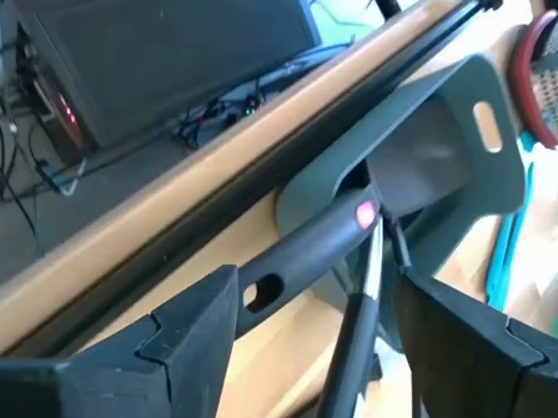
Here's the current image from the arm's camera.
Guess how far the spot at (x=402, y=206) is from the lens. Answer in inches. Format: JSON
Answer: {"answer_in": 12}
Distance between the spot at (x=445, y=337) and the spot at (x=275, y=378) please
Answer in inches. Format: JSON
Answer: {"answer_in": 10}
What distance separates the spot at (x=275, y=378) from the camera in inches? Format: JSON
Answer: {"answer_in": 12}
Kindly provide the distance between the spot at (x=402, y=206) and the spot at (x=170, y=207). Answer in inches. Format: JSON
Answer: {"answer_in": 7}
